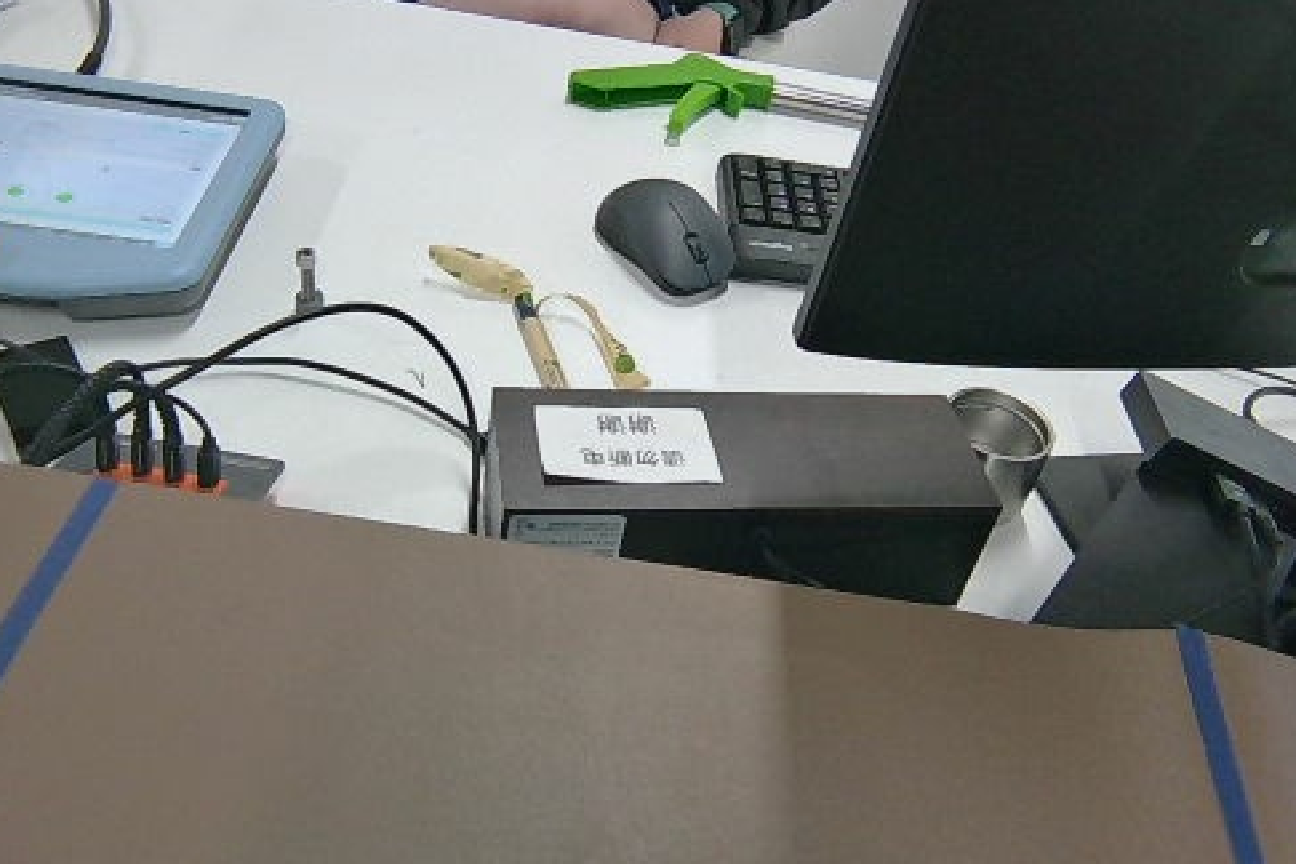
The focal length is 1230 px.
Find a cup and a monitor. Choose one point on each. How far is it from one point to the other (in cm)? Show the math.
Cup: at (1009, 436), depth ≈ 64.0 cm
Monitor: at (1188, 41), depth ≈ 42.2 cm
Offset across the image ≈ 14.0 cm
Depth offset = 64.0 - 42.2 = 21.8 cm
Total distance = √(offset across the image² + depth offset²) = √(14.0² + 21.8²) = 25.9 cm
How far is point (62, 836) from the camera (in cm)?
34.2
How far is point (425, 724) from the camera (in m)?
0.386
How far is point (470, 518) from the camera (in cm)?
59.8
